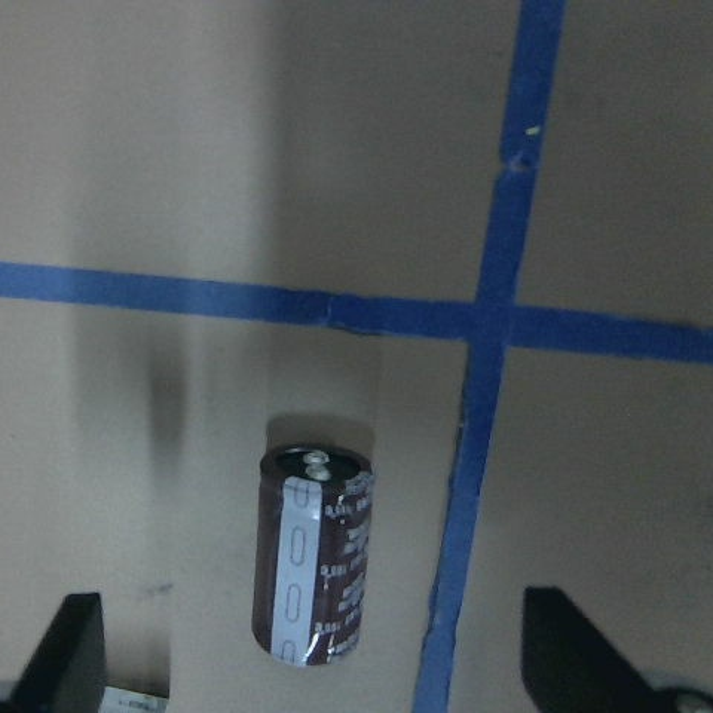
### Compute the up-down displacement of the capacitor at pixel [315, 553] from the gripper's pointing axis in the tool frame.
up 0.9 cm

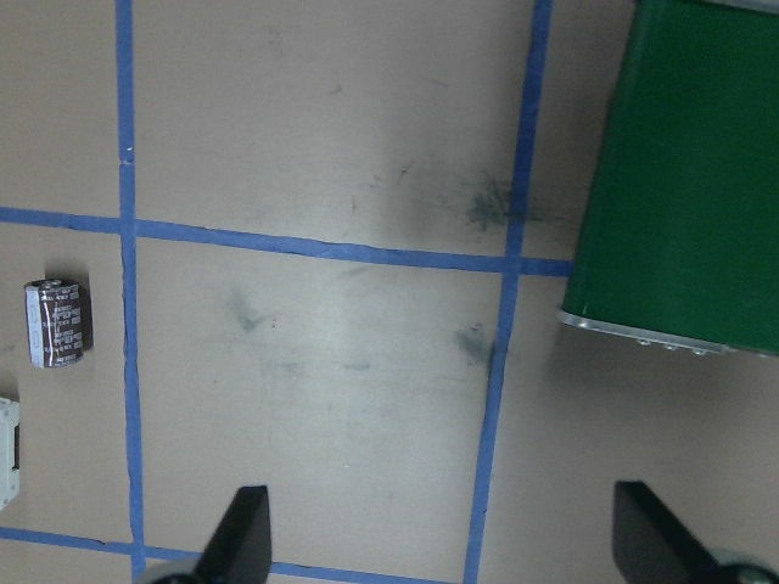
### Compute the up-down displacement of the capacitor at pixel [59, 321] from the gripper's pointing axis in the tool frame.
up 2.1 cm

